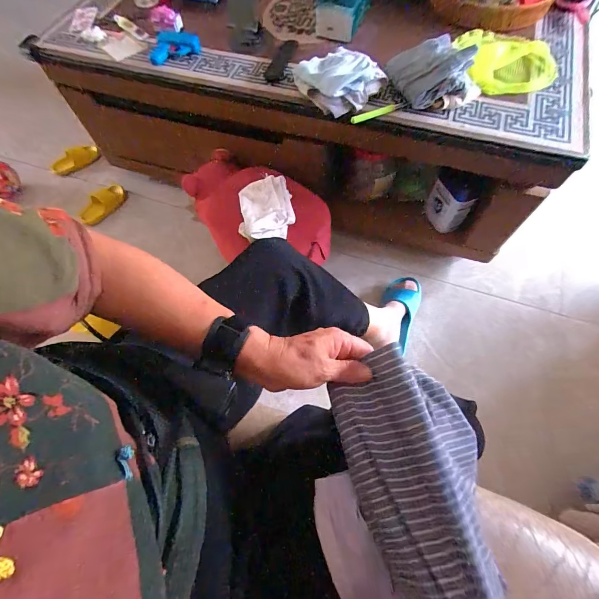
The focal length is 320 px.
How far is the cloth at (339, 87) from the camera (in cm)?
66.0
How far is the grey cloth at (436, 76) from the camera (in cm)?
64.2
